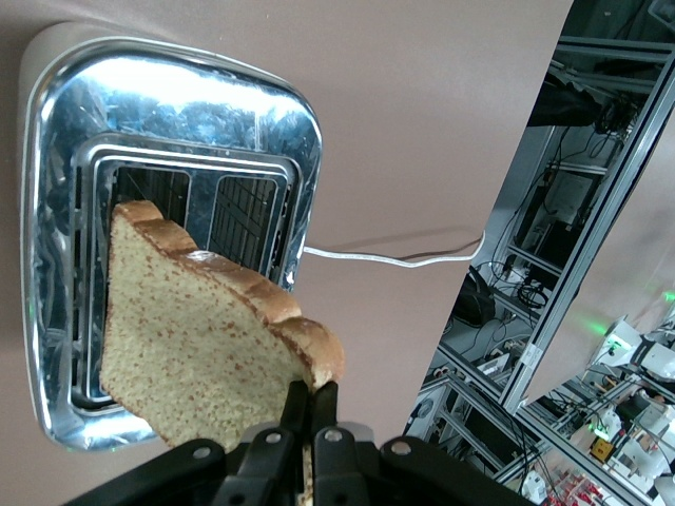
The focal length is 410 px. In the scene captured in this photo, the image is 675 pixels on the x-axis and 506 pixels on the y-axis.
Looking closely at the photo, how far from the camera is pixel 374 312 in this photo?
2.153ft

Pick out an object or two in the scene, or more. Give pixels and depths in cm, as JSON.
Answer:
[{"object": "bread", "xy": [195, 337], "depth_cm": 18.3}]

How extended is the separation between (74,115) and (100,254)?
6.6 centimetres

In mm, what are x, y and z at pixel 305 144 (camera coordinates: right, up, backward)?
(-20, 64, -238)

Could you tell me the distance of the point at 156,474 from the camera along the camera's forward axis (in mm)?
99

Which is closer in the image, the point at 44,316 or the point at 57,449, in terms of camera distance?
the point at 44,316

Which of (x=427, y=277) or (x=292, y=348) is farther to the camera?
(x=427, y=277)

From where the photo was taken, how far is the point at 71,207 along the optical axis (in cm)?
18.1

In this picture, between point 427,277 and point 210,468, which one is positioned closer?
point 210,468

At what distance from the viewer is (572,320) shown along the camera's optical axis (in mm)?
1204

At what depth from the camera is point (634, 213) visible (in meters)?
1.103

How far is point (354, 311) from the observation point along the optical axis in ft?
2.048

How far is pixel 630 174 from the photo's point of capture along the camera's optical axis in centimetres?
100.7

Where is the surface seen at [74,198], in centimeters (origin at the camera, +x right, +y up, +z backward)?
(-11.8, 2.5, -18.0)

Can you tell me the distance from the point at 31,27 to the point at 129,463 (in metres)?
0.477

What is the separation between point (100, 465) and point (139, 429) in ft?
0.997

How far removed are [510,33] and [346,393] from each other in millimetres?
611

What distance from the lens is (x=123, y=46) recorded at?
169 millimetres
